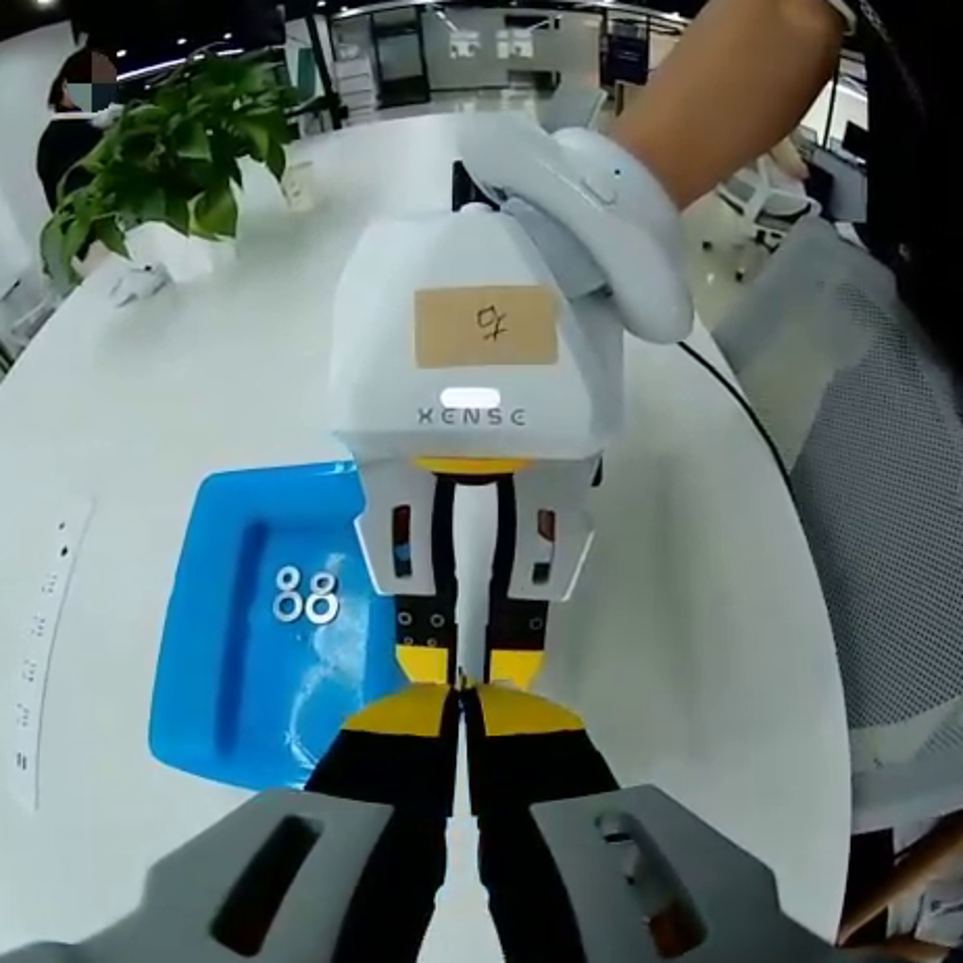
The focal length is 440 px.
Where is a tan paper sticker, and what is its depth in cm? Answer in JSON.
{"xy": [465, 328], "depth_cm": 7.6}
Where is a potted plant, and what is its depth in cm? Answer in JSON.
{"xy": [165, 171], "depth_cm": 33.5}
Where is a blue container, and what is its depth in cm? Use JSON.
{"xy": [257, 693], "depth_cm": 21.0}
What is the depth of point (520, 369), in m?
0.076
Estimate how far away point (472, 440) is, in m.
0.080
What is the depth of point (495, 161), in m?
0.072
